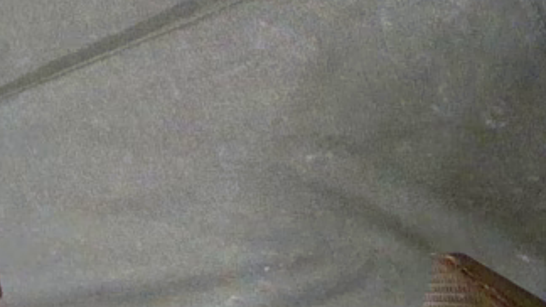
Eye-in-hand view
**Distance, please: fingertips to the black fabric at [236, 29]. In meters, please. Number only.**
0.131

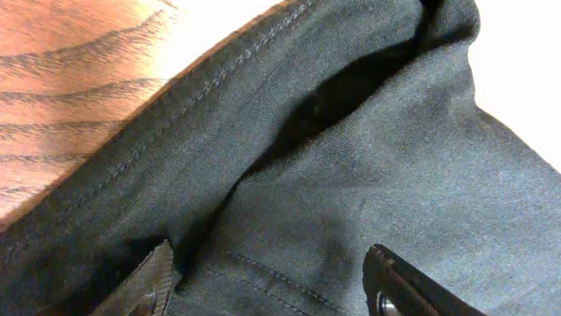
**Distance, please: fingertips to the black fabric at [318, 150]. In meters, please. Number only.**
0.037

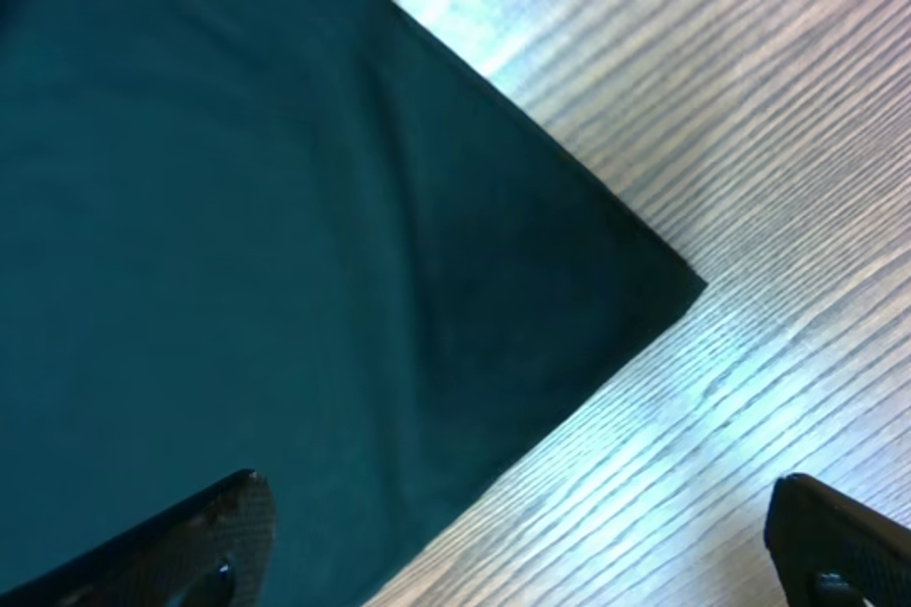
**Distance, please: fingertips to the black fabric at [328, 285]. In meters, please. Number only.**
0.166

